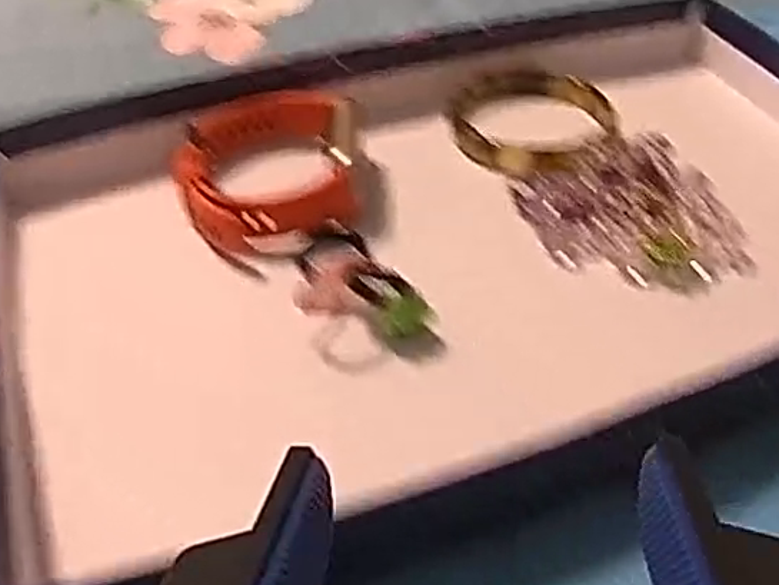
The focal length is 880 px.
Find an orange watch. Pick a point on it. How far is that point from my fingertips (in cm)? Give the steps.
Where the fingertips would meet: pixel (481, 471), depth ≈ 13.1 cm
Orange watch: pixel (262, 122), depth ≈ 30.8 cm
Ahead = object depth - fingertip depth = 30.8 - 13.1 = 17.7 cm
Right of the fingertips ≈ -7.9 cm
Down from the fingertips ≈ -7.8 cm
Distance = √(ahead² + right² + down²) = √(17.7² + (-7.9)² + (-7.8)²) = 20.9 cm
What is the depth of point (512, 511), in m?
0.19
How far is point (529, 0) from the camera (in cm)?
59.0
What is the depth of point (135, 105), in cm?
28.9
